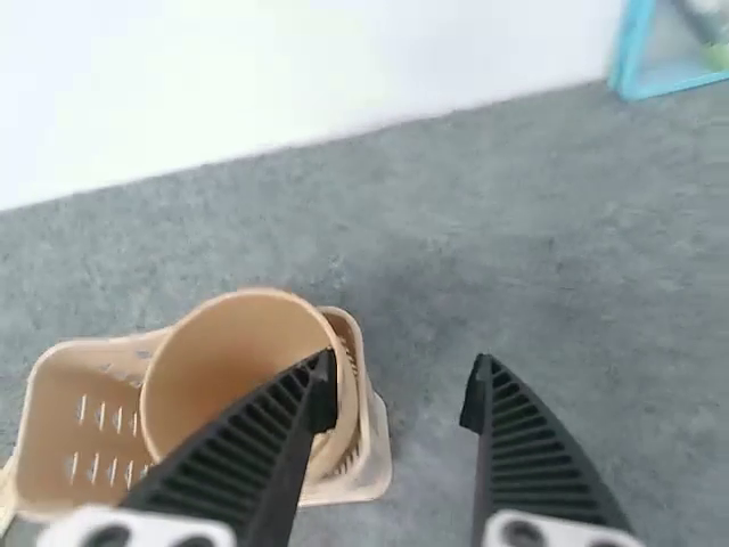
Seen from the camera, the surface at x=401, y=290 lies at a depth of forty-two centimetres.
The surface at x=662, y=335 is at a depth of thirty-six centimetres.
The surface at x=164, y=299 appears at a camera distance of forty-seven centimetres.
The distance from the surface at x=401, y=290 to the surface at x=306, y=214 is twelve centimetres.
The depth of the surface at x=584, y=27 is forty-seven centimetres.
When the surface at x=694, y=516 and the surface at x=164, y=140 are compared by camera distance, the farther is the surface at x=164, y=140.
